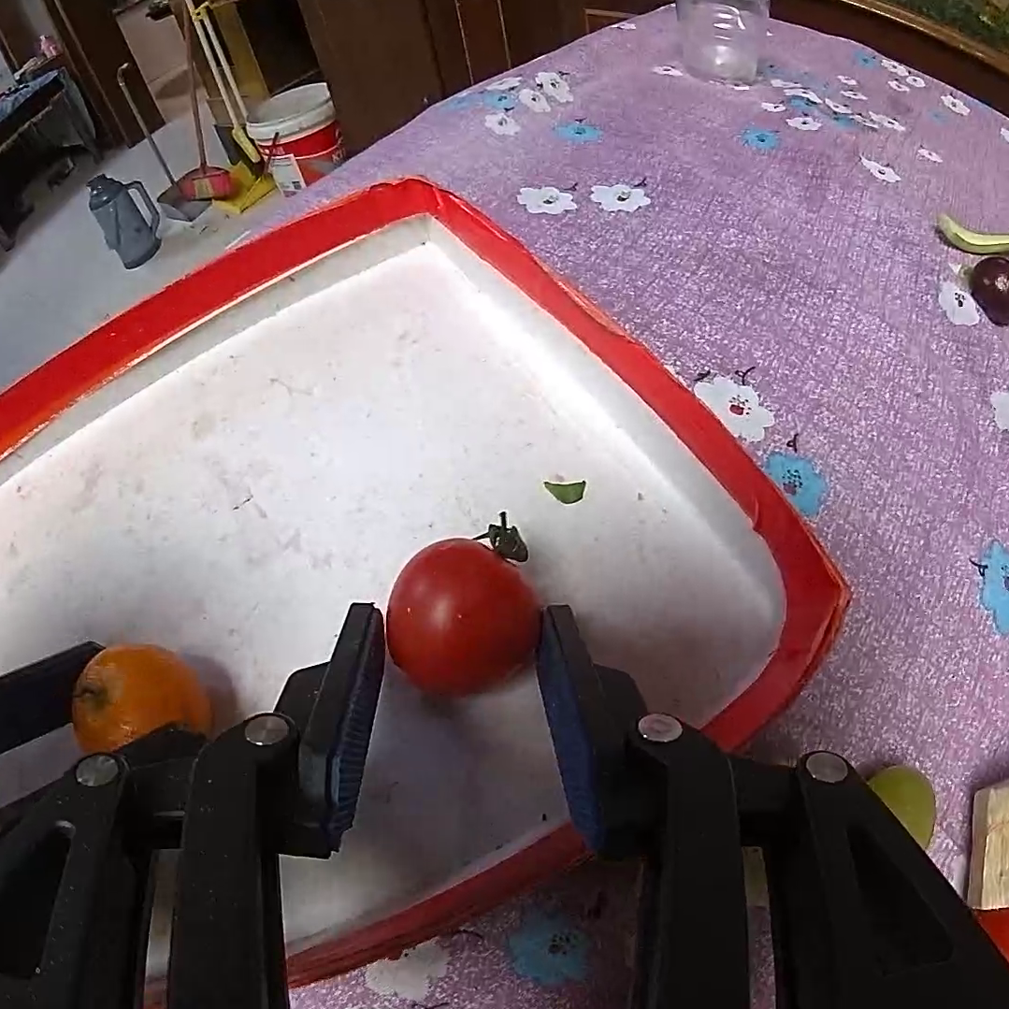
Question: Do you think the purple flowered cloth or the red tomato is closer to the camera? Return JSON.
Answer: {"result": "red tomato"}

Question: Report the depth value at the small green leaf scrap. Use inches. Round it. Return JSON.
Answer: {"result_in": 6}

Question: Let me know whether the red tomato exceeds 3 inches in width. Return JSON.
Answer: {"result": false}

